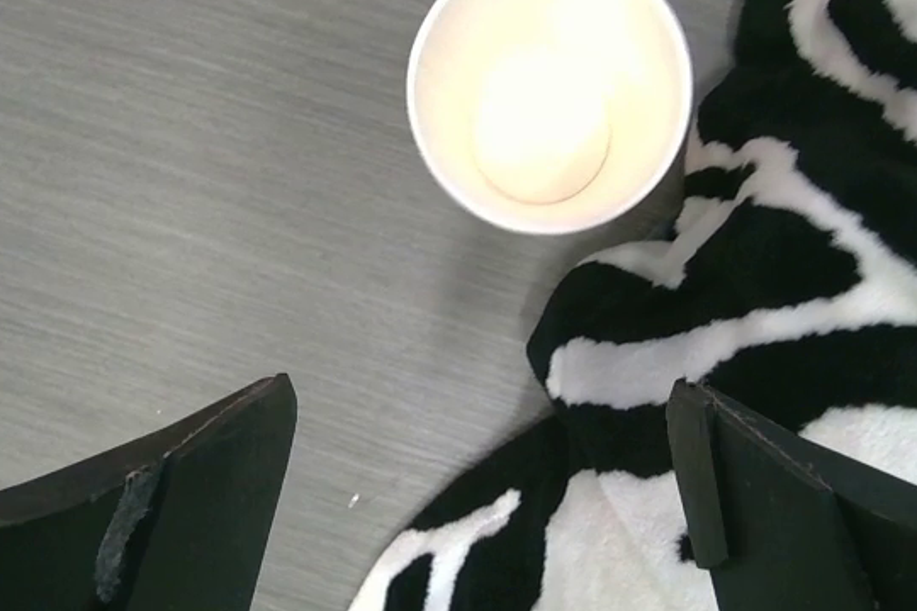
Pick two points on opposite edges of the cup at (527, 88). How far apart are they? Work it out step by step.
Actual span: about 8.8 cm
Edge pixels: (406, 88), (691, 88)
Span in the image = 691 - 406 = 285 px
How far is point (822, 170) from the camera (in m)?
0.209
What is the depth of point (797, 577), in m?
0.092
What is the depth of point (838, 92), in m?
0.245
